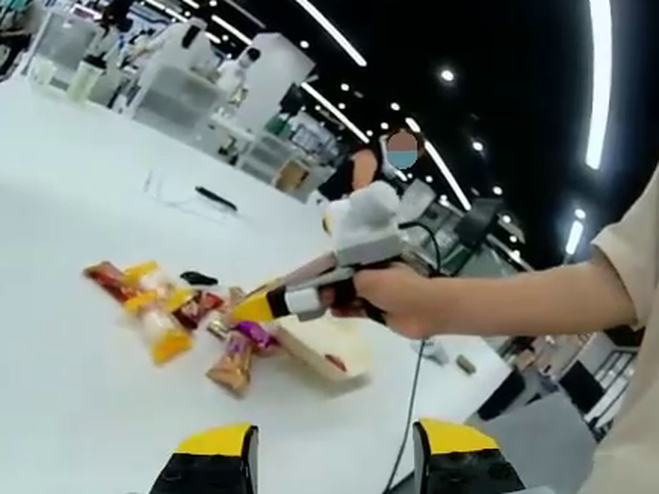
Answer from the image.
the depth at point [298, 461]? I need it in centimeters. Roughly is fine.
about 25 centimeters
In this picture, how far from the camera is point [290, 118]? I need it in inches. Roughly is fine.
about 161 inches
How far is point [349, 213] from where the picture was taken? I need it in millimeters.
about 313 millimeters
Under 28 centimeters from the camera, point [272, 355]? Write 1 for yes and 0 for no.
0
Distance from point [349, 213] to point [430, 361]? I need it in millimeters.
about 599 millimeters
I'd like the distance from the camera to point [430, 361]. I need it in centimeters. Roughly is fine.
about 76 centimeters
